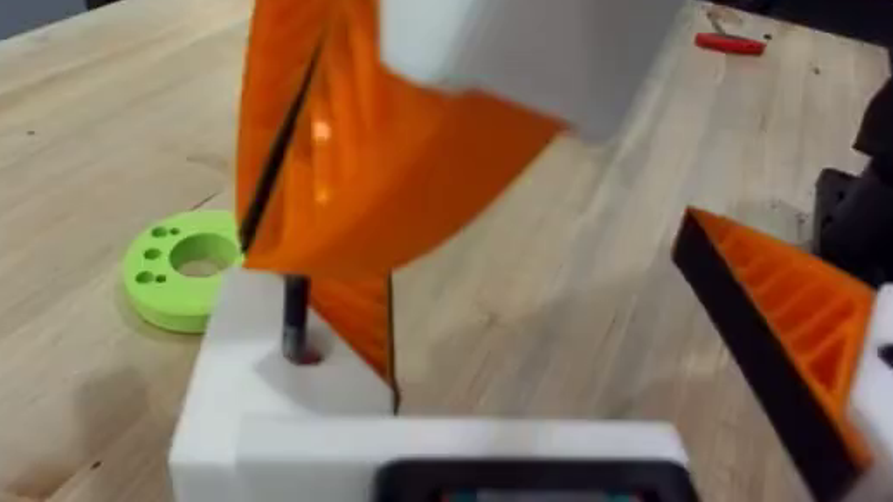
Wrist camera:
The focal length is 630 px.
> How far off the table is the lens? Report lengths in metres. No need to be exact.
0.29
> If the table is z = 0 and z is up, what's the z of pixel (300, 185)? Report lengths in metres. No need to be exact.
0.23
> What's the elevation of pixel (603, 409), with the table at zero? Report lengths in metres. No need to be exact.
0.00
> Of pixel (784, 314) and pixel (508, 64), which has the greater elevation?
pixel (508, 64)
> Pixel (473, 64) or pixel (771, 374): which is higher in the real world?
pixel (473, 64)
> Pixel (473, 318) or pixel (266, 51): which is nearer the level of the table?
pixel (473, 318)
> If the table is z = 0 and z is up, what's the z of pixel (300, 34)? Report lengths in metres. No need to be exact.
0.24
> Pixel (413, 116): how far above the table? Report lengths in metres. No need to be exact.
0.25
